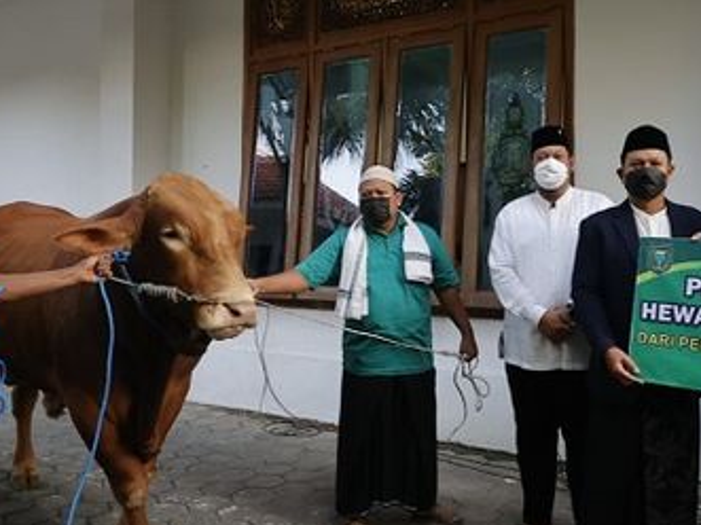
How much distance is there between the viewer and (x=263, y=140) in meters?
6.79

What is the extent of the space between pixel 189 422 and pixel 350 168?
255cm

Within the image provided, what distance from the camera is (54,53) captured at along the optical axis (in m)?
8.70

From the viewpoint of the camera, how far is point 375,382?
145 inches

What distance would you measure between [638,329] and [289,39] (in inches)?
186

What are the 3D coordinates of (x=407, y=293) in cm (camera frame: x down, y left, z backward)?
(16, -30, -371)

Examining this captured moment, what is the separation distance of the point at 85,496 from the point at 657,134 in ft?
12.6

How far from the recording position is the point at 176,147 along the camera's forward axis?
754 centimetres

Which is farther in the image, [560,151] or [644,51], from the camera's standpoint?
[644,51]

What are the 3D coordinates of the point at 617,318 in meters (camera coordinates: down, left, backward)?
(0.24, -1.15, -3.01)

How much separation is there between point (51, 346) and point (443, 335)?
113 inches

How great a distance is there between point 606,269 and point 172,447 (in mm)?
3738

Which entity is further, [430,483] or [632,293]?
[430,483]

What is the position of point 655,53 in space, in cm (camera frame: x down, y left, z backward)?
(-136, -199, -455)

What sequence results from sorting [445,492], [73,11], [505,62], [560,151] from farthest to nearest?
[73,11], [505,62], [445,492], [560,151]

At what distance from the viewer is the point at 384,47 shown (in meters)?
5.92

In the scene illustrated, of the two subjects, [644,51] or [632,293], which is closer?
[632,293]

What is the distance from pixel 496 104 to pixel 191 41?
139 inches

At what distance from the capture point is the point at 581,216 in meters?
3.47

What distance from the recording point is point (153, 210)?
9.21ft

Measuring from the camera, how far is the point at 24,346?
149 inches

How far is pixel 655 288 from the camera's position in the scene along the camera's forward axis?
9.25ft

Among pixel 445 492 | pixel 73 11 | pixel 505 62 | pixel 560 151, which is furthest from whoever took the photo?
pixel 73 11
